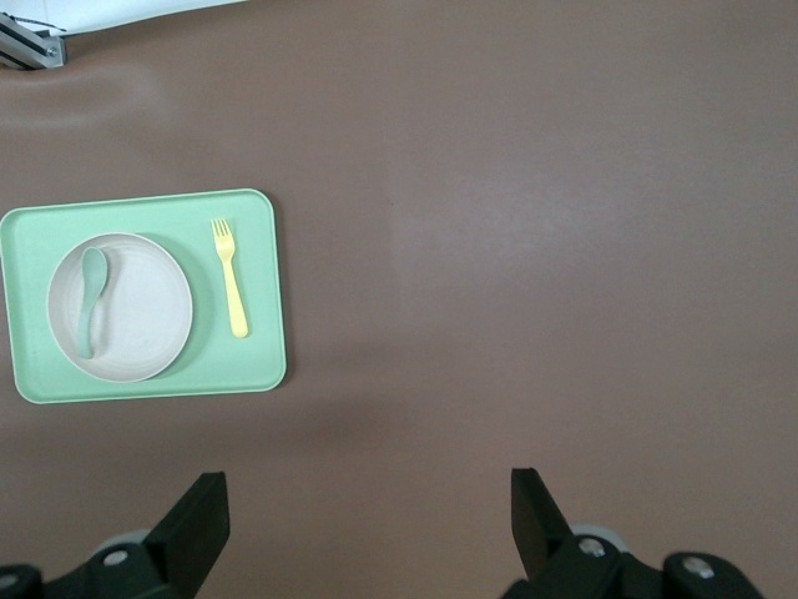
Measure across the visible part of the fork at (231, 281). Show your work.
True span: about 16.0 cm
Edges: (220, 218), (242, 337)
Span in the image = sqrt((242 - 220)^2 + (337 - 218)^2) = 121 px
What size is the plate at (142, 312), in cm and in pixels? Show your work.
True span: about 20.0 cm
Edges: (120, 233), (120, 382)
Span in the image = 382 - 233 = 149 px
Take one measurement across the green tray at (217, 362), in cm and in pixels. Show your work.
True span: about 26.6 cm
Edges: (134, 199), (150, 395)
Span in the image = sqrt((150 - 134)^2 + (395 - 199)^2) = 197 px
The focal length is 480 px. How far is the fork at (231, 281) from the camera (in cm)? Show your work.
Depth = focal length * true span / span in the image = 480 * 16.0 / 121 = 63.5 cm
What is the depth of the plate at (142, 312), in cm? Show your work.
Depth = focal length * true span / span in the image = 480 * 20.0 / 149 = 64.4 cm
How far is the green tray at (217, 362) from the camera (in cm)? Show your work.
Depth = focal length * true span / span in the image = 480 * 26.6 / 197 = 64.8 cm
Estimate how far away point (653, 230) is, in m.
0.602
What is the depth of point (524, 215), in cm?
61.2
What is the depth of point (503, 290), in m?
0.619
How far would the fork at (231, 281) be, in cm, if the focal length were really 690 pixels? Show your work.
Depth = focal length * true span / span in the image = 690 * 16.0 / 121 = 91.2 cm
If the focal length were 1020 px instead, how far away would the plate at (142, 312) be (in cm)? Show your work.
Depth = focal length * true span / span in the image = 1020 * 20.0 / 149 = 136.9 cm
